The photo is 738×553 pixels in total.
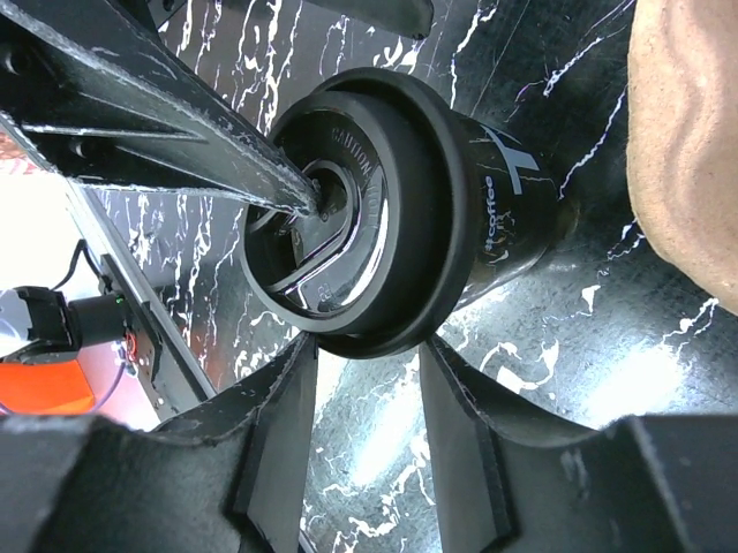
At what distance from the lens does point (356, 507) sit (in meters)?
0.324

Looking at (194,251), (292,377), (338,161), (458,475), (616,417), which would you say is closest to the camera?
(458,475)

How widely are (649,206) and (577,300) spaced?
91mm

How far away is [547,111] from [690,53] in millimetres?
91

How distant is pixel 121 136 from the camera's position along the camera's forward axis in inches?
4.80

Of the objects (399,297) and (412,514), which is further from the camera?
(412,514)

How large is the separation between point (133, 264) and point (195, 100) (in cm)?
54.2

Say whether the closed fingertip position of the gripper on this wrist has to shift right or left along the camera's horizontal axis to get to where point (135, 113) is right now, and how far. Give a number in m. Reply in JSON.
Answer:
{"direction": "left", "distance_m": 0.062}

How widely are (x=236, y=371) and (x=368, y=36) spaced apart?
0.307 metres

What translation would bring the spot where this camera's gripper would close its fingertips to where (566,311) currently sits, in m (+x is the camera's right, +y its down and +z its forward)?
(0.086, -0.006, 0.047)

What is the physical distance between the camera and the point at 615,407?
18.8cm

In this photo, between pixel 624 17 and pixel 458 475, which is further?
pixel 624 17

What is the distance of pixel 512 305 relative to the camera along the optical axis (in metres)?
0.213

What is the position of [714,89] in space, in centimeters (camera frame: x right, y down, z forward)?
(7.5, -4.2, 9.8)

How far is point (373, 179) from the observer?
0.116 m

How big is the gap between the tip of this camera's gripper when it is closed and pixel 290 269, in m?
0.035

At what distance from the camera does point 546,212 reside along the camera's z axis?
17.1 centimetres

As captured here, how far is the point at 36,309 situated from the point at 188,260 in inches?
8.18

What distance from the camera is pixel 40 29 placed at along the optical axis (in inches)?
3.56

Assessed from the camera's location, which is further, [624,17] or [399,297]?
[624,17]

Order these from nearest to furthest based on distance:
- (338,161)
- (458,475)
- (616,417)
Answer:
(458,475), (338,161), (616,417)

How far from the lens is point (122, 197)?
56.8 cm

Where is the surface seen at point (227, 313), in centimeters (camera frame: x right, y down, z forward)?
(-13.5, 3.0, 41.7)

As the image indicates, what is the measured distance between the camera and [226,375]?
43.9cm

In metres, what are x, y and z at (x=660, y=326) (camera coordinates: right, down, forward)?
(0.110, 0.017, 0.171)

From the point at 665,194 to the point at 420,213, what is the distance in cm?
5.7

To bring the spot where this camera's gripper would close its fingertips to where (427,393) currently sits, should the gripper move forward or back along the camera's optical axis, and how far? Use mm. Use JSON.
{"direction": "back", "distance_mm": 24}
